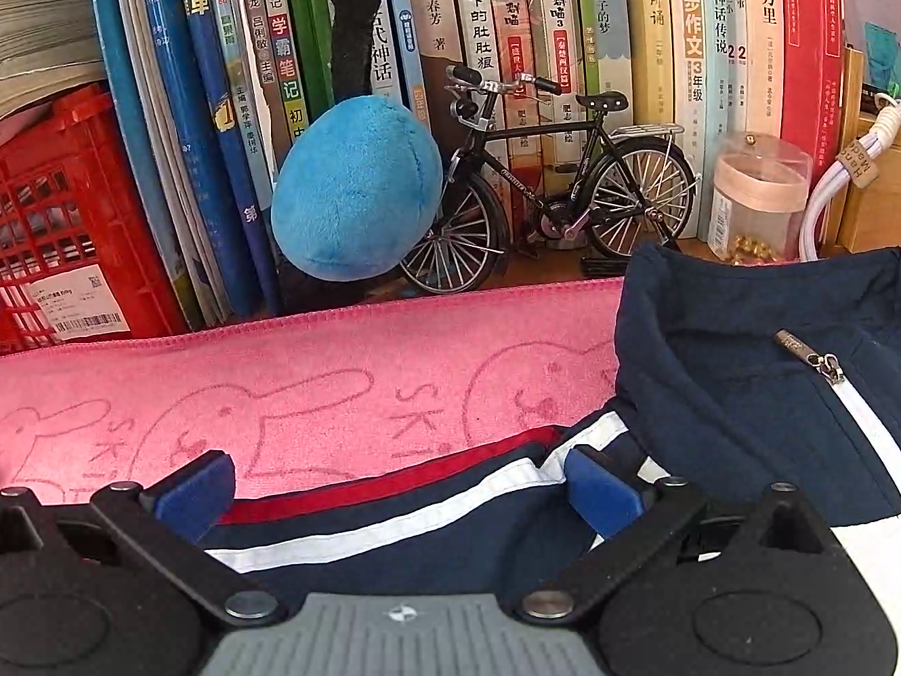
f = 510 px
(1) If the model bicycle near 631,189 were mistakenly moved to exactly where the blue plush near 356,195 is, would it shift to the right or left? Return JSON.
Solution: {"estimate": "left"}
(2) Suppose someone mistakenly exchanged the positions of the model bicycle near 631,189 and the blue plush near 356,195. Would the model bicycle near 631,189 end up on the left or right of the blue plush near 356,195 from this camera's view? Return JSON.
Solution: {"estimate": "left"}
